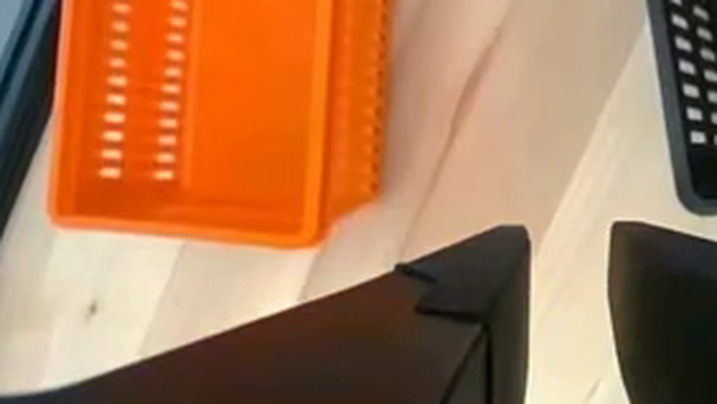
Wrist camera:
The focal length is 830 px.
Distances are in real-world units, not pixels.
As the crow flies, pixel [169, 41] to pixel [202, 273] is 0.096 metres.
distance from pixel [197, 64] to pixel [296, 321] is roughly 0.307 metres
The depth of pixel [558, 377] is 0.281 metres.
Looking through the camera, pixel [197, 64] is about 0.357 metres away.
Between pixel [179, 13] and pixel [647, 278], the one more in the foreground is pixel [647, 278].
